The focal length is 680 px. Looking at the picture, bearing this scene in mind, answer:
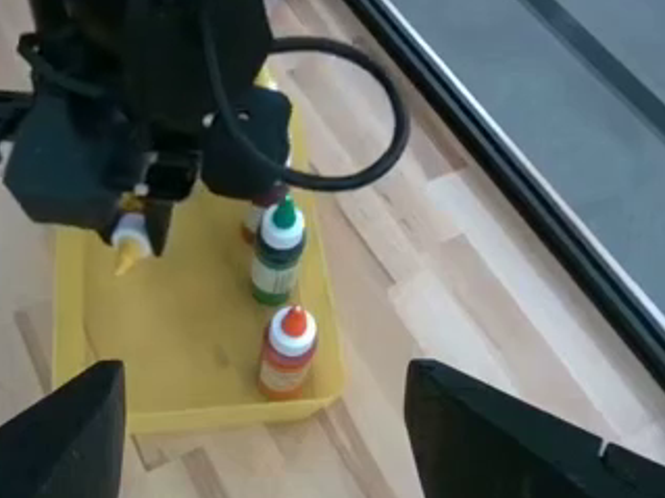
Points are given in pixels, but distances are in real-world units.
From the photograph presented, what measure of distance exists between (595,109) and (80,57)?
5.761 ft

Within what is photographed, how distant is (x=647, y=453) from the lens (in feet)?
1.659

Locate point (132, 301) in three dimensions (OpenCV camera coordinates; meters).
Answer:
(-0.154, 0.040, 0.500)

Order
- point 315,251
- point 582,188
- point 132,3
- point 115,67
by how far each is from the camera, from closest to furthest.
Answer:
point 132,3, point 115,67, point 315,251, point 582,188

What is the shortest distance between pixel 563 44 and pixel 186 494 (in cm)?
182.8

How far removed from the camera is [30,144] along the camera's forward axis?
0.299m

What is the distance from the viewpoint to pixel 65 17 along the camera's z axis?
0.975 feet

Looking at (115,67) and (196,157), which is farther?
(196,157)

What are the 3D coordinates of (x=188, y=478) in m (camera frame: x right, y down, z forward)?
(-0.098, 0.156, 0.444)

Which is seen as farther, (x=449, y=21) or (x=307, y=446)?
(x=449, y=21)

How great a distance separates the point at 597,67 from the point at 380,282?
1617 mm

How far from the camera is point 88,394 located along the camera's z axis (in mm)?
87

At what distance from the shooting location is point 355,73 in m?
0.649

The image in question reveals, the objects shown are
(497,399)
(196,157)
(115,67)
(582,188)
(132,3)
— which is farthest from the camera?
(582,188)

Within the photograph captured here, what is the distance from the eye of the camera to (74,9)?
0.273m

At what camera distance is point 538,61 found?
192.3 centimetres

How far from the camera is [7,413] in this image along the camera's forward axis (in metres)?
0.442

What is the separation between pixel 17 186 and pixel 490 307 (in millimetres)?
373

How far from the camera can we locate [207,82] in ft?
0.946

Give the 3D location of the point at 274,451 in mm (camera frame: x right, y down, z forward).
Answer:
(-41, 140, 463)

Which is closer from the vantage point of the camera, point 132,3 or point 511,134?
point 132,3

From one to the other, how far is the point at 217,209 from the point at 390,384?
19.6 cm

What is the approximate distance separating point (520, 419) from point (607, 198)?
5.728 feet
